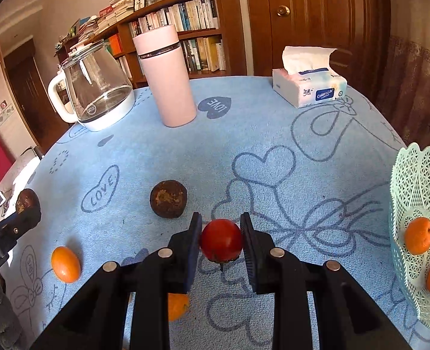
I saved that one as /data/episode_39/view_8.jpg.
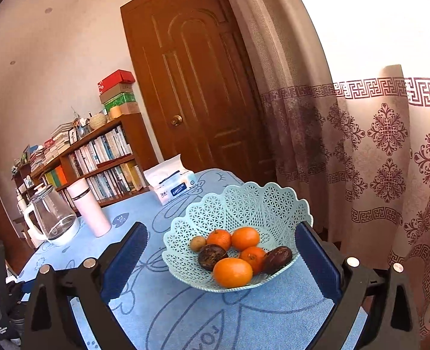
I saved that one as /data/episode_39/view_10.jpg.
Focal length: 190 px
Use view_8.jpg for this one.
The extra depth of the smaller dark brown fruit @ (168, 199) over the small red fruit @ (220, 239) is eight centimetres.
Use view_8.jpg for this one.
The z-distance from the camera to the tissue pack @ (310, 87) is twenty-five centimetres.
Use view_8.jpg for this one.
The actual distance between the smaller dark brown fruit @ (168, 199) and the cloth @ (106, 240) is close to nine centimetres.
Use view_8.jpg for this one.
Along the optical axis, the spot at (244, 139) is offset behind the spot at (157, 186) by five centimetres.
